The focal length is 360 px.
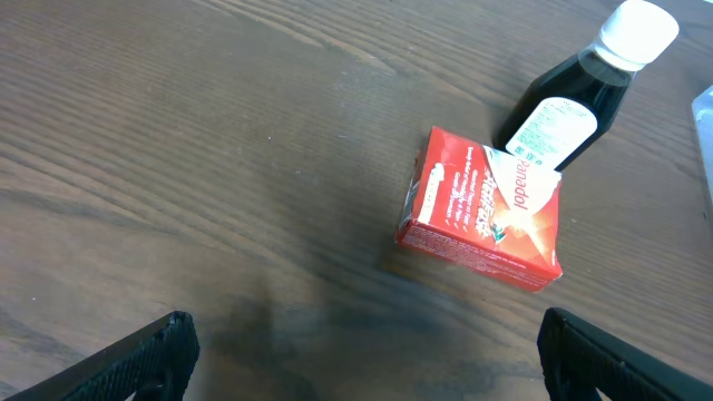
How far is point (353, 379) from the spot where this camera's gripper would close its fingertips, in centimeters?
9.4

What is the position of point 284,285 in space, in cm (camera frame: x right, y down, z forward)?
(-3.9, 4.4, 19.0)

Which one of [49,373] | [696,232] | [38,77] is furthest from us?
[696,232]

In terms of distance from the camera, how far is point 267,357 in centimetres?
17.2

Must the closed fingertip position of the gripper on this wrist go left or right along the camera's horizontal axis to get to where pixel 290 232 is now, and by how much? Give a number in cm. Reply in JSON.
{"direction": "left", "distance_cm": 3.8}

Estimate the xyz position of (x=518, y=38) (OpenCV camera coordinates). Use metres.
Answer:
(0.155, -0.158, 0.348)

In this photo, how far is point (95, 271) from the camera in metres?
0.176

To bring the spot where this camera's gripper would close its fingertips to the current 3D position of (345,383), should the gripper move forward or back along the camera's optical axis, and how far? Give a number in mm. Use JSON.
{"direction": "forward", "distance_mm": 77}

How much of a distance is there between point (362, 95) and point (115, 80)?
0.167 m

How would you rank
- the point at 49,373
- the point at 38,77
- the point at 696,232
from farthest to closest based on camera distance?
the point at 696,232, the point at 38,77, the point at 49,373

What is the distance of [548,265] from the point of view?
189mm

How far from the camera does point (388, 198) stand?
0.748ft

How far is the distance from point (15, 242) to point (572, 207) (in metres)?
0.328

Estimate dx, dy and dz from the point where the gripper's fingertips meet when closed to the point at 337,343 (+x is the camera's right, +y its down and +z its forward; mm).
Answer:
(-10, 37, 85)

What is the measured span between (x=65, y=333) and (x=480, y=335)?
0.202 meters

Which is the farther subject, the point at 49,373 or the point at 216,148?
the point at 216,148

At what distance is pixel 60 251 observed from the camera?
0.178m

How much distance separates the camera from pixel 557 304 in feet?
0.696

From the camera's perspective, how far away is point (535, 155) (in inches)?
9.50

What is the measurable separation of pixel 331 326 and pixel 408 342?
0.041 meters

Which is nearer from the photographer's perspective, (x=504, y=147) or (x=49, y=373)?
(x=49, y=373)

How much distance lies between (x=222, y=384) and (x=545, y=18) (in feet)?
1.424

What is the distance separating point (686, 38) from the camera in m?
0.412

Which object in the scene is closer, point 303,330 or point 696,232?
point 303,330

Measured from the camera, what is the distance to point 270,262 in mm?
194

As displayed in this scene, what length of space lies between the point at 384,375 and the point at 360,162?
0.128 meters

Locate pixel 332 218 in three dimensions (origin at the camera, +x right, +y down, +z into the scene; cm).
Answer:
(-1.6, 1.0, 21.4)
